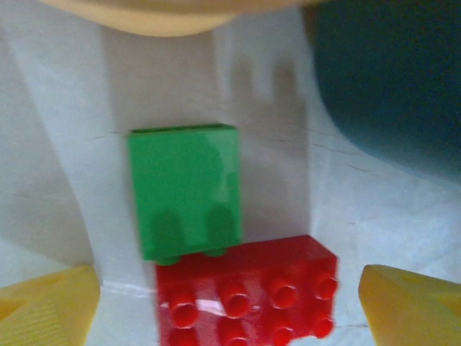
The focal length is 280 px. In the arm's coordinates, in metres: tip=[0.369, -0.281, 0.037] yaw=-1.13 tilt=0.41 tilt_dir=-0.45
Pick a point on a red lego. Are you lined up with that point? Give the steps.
Red lego: at (264, 293)
Going straight down, the gripper lands at: (228, 281)
Offset right in the image ≈ 0.010 m
Offset up in the image ≈ -0.004 m
Image right, in the arm's axes = (cos(yaw), sin(yaw)) = (cos(-1.13), sin(-1.13)) = (0.427, -0.904)
Image up, in the arm's axes = (-sin(yaw), cos(yaw)) = (0.904, 0.427)
Move = offset right × image right + offset up × image up = 0.010 × (0.427, -0.904) + (-0.004) × (0.904, 0.427) = (0.001, -0.011) m
Target = tip + move = (0.369, -0.281) + (0.001, -0.011) = (0.370, -0.292) m
Length of the move = √(0.001² + (-0.011)²) = 0.011 m
Lined up (within 0.02 m)? 0.011 < 0.02, so yes
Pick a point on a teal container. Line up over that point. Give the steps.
Teal container: at (387, 55)
Going straight down, the gripper lands at: (228, 281)
Offset right in the image ≈ 0.025 m
Offset up in the image ≈ 0.065 m
Image right, in the arm's axes = (cos(yaw), sin(yaw)) = (cos(-1.13), sin(-1.13)) = (0.427, -0.904)
Image up, in the arm's axes = (-sin(yaw), cos(yaw)) = (0.904, 0.427)
Move = offset right × image right + offset up × image up = 0.025 × (0.427, -0.904) + 0.065 × (0.904, 0.427) = (0.069, 0.005) m
Target = tip + move = (0.369, -0.281) + (0.069, 0.005) = (0.438, -0.276) m
Length of the move = √(0.069² + 0.005²) = 0.069 m
Lined up before moving (within 0.02 m)? 0.069 ≥ 0.02, so no
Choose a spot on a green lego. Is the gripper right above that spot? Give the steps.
Green lego: at (184, 166)
Going straight down, the gripper lands at: (228, 281)
Offset right in the image ≈ -0.013 m
Offset up in the image ≈ 0.039 m
Image right, in the arm's axes = (cos(yaw), sin(yaw)) = (cos(-1.13), sin(-1.13)) = (0.427, -0.904)
Image up, in the arm's axes = (-sin(yaw), cos(yaw)) = (0.904, 0.427)
Move = offset right × image right + offset up × image up = -0.013 × (0.427, -0.904) + 0.039 × (0.904, 0.427) = (0.030, 0.028) m
Target = tip + move = (0.369, -0.281) + (0.030, 0.028) = (0.399, -0.253) m
Length of the move = √(0.030² + 0.028²) = 0.041 m
Lined up (within 0.02 m)? 0.041 ≥ 0.02, so no
